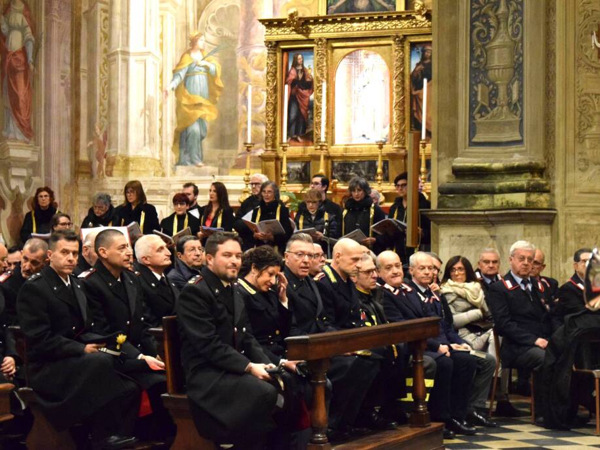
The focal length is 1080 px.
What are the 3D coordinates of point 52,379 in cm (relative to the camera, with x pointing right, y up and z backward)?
(-148, -93, -647)

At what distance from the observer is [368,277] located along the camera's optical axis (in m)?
7.80

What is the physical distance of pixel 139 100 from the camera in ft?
55.1

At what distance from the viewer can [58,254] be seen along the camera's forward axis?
6760 millimetres

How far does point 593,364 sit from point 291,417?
10.7 feet

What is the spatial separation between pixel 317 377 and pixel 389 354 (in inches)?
61.6

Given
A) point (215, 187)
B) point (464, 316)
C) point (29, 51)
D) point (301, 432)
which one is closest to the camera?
point (301, 432)

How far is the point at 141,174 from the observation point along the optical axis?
16813mm

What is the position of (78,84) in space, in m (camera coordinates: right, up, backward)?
(-3.44, 2.18, -16.82)

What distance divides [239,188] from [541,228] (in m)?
7.15

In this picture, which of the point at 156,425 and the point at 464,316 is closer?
the point at 156,425

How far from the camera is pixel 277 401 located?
625 cm

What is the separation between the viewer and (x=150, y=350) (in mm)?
7264

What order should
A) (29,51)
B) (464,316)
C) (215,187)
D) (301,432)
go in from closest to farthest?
1. (301,432)
2. (464,316)
3. (215,187)
4. (29,51)

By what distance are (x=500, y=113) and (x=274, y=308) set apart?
4.70 meters

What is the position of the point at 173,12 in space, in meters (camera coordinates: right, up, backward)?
(-2.00, 3.36, -17.07)

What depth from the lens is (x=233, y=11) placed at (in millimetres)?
17088

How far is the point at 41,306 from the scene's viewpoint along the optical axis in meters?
6.51

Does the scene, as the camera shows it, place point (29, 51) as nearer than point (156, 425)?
No

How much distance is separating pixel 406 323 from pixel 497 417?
2303 mm

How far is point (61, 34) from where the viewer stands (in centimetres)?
1637

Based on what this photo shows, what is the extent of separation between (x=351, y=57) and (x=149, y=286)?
9084 millimetres

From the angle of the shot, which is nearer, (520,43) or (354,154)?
(520,43)
